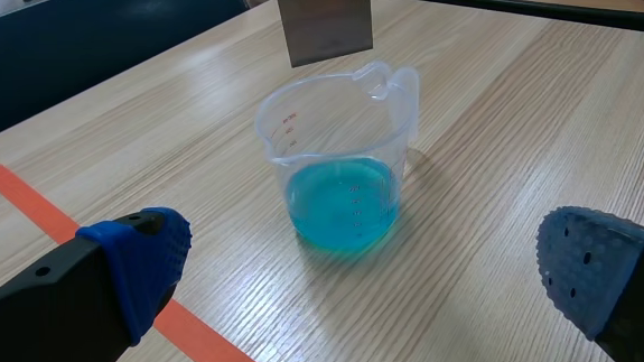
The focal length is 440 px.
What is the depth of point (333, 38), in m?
0.220
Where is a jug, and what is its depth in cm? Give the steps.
Location: (334, 131)
Edges: (330, 75), (372, 242)
Size in the image = sqrt((372 - 330)^2 + (242 - 75)^2) = 172 px
Real size: about 11.4 cm
Distance = focal length * real size / size in the image = 440 * 11.4 / 172 = 29.2 cm
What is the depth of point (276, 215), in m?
0.324
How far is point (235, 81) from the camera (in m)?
0.489
